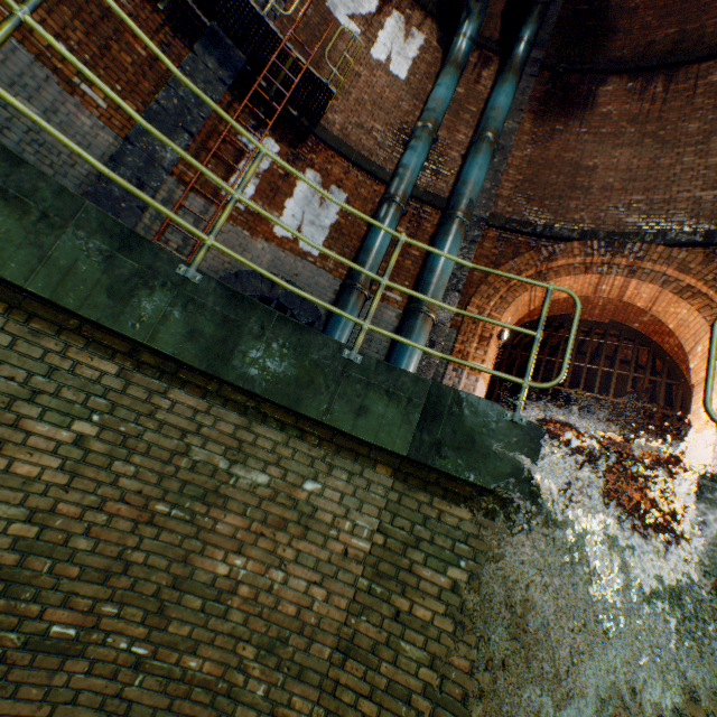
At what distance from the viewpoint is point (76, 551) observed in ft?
8.36

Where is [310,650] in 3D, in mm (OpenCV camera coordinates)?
(-374, 2290, 2812)

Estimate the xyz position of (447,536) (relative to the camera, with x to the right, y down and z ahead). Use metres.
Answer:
(0.75, 1.49, 3.01)

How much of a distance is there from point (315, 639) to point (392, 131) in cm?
894

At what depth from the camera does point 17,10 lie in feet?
6.68

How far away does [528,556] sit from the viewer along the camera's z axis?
284 centimetres

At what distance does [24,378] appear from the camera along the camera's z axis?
2.43 meters

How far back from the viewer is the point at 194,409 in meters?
2.96

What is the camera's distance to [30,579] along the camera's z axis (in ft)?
7.97

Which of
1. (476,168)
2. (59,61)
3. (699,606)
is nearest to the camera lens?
(699,606)

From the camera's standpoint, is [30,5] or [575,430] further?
[575,430]

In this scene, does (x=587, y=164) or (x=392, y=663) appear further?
(x=587, y=164)

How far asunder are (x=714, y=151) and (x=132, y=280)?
9.97m

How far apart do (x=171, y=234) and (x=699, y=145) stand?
999cm

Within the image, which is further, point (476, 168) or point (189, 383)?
point (476, 168)

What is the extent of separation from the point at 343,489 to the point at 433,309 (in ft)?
13.7

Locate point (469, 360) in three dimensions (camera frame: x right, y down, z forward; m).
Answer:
(2.10, 0.03, 6.76)

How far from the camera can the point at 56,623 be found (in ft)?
8.09

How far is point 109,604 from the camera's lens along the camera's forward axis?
2.60m

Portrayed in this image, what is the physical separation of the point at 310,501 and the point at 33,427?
6.80ft

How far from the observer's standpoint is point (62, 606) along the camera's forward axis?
2486 mm

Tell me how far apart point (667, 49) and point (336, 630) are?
13.0 meters

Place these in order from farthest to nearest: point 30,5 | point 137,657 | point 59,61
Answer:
point 59,61, point 137,657, point 30,5
